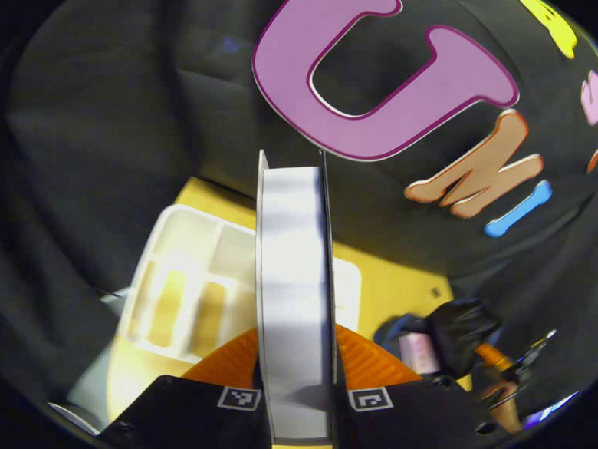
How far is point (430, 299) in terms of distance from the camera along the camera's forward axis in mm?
830

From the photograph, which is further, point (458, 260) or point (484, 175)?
point (458, 260)

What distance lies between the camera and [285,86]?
0.280m

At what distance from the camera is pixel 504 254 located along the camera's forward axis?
2.469 ft

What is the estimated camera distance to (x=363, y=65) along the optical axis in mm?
241

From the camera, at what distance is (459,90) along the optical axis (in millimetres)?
192

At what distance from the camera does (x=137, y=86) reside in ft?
0.840

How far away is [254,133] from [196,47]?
0.190m

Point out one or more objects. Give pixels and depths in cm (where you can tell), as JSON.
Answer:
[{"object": "book", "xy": [293, 300], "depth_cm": 10.6}, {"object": "navy schoolbag", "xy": [398, 331], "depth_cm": 57.7}, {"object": "yellow bench", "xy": [382, 288], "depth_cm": 73.9}, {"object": "white bookshelf", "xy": [179, 300]}]

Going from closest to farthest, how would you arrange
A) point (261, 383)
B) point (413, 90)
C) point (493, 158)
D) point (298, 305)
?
point (261, 383)
point (298, 305)
point (413, 90)
point (493, 158)

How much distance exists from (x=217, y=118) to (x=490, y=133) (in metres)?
0.467

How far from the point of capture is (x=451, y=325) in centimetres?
49.2

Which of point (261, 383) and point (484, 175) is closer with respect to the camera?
point (261, 383)

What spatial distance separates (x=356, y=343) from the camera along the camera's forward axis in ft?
0.361

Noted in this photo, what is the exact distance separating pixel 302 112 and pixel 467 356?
67.6 centimetres

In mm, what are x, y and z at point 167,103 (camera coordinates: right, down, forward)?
(-212, -218, 309)

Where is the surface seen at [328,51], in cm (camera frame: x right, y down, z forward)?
(3.5, -23.7, 22.5)

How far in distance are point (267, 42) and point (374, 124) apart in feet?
0.612
